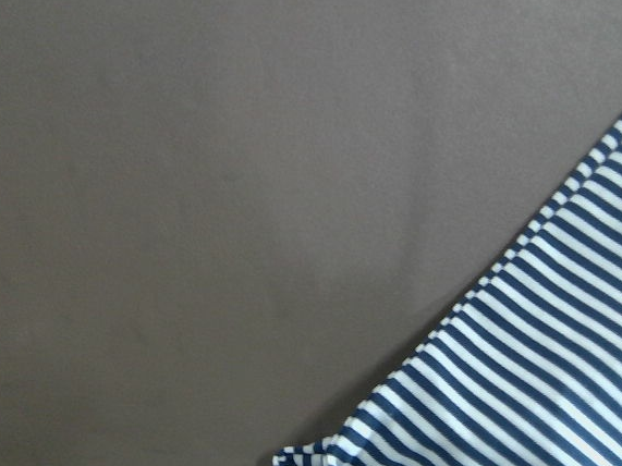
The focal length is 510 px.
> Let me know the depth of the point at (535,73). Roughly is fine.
166 millimetres
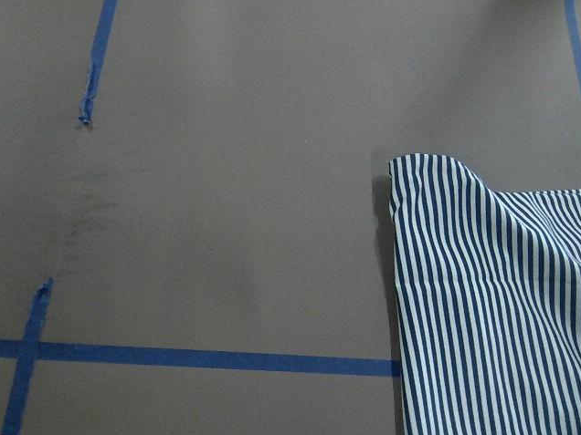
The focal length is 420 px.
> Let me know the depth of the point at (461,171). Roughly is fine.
301 millimetres
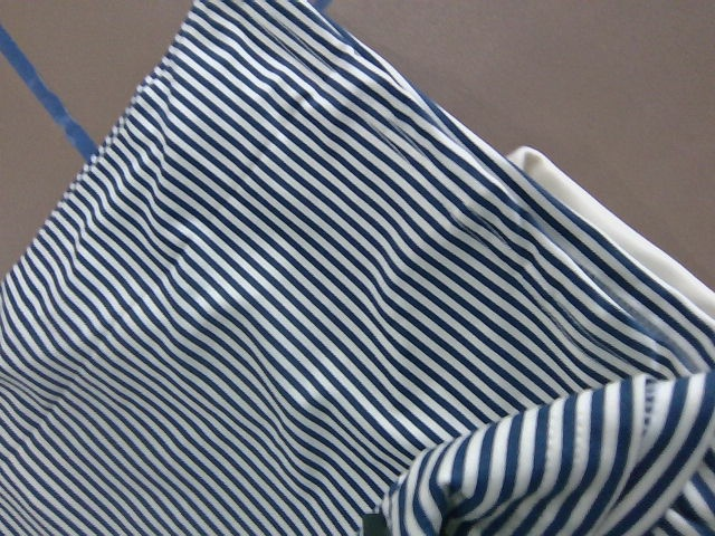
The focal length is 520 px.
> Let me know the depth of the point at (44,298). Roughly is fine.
274 millimetres
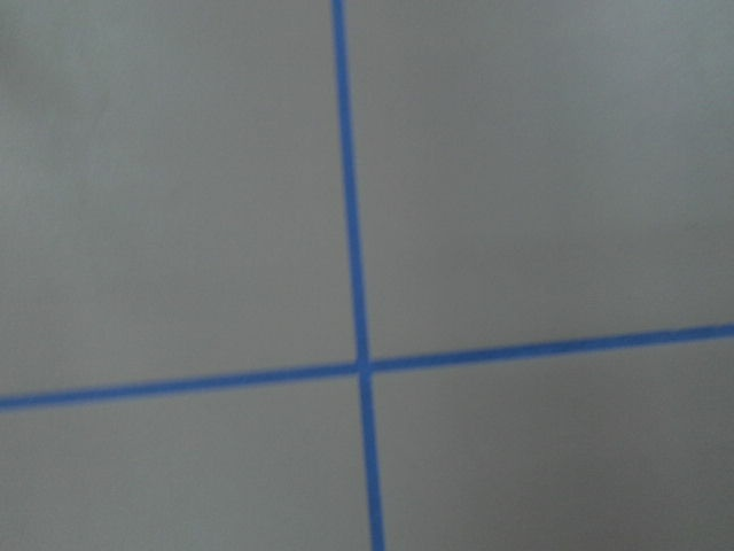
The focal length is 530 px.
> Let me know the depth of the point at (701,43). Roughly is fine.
431 millimetres
